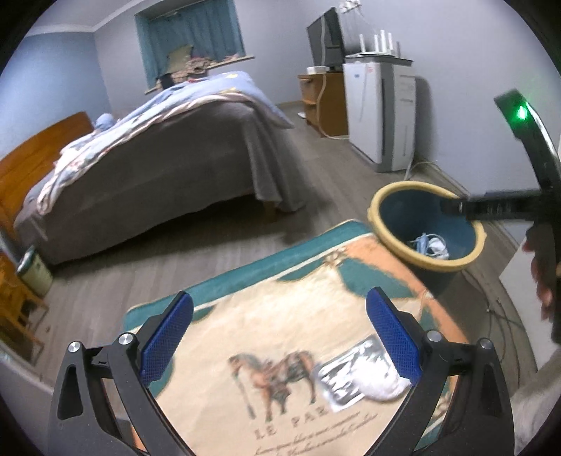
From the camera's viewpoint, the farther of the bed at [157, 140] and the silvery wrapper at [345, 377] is the bed.
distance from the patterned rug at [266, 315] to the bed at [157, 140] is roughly 25.6 in
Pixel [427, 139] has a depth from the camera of 32.8 in.
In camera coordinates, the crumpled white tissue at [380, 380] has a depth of 7.8 in.
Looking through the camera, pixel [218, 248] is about 30.5 in away.
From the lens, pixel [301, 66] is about 91.9 in away.
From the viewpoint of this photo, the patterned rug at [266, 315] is 12.0 in away.
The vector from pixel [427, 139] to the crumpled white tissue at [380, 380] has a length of 43.3 in.
